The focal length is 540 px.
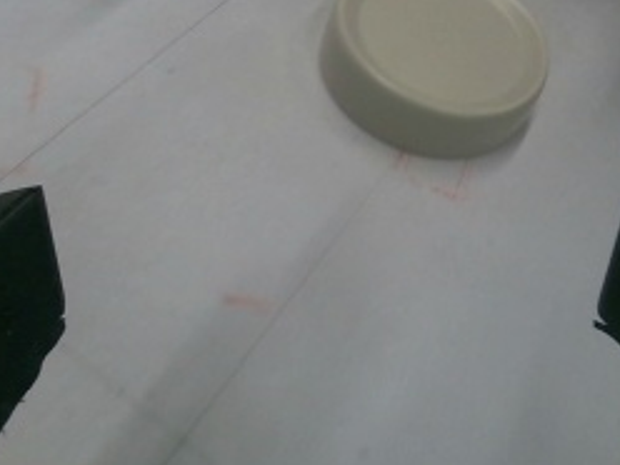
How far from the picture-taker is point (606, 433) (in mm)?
157

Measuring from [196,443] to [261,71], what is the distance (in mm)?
132

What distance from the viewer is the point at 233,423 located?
140 millimetres

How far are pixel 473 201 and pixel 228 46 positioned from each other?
0.11m

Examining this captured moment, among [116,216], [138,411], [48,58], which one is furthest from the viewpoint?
[48,58]

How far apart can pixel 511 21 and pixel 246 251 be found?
0.451ft

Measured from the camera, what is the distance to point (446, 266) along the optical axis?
0.17m

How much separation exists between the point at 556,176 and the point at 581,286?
45mm

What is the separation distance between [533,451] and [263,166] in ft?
0.39

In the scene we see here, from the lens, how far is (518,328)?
0.17 meters

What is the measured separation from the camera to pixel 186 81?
0.19 m

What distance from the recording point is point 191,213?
0.17 metres

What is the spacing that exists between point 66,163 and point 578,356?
171 millimetres

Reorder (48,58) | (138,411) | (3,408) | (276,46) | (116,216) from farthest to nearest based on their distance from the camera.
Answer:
(276,46), (48,58), (116,216), (138,411), (3,408)

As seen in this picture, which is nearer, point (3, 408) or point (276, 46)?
point (3, 408)

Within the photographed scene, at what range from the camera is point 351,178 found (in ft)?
0.61

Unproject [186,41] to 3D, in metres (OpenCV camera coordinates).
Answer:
(-0.046, -0.071, 0.203)

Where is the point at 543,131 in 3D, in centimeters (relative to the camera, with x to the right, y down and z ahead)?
(9.0, -3.9, 21.3)

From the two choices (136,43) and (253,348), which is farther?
(136,43)

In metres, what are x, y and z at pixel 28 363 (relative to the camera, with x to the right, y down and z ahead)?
(-0.041, 0.019, 0.076)

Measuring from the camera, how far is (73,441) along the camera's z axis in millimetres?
131

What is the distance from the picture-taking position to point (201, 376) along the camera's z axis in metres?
0.14
